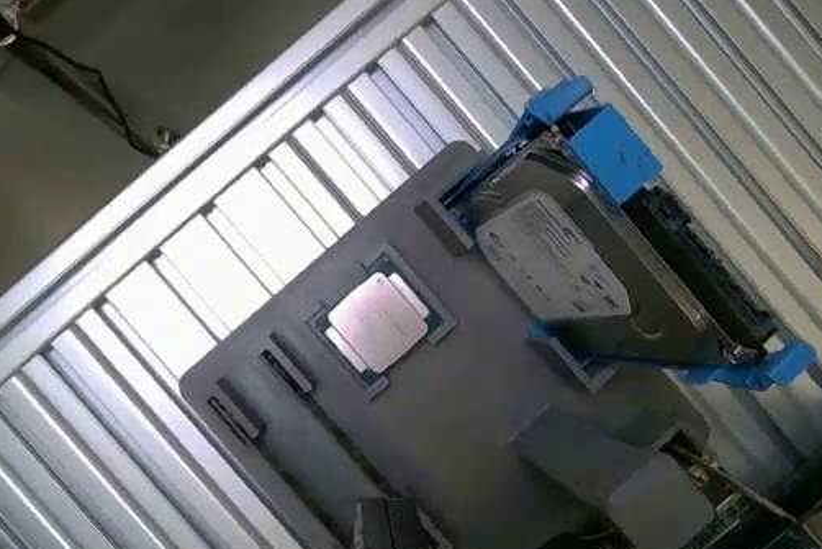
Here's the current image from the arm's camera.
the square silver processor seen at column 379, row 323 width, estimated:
1.9 in
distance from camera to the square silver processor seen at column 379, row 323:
13.2 in
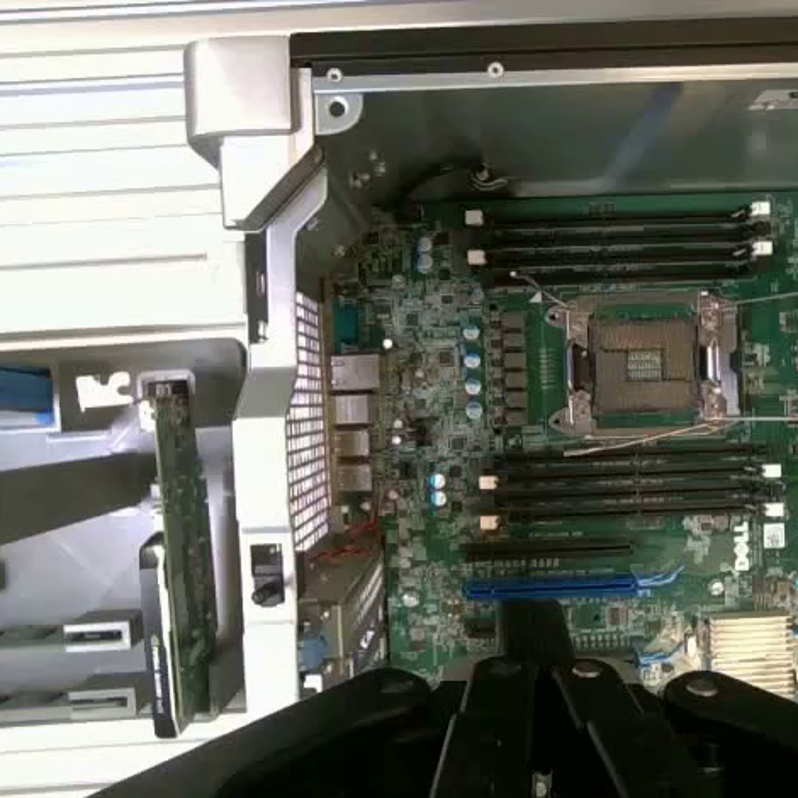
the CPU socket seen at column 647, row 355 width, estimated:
3.3 in
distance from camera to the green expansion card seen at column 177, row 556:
12.1 in
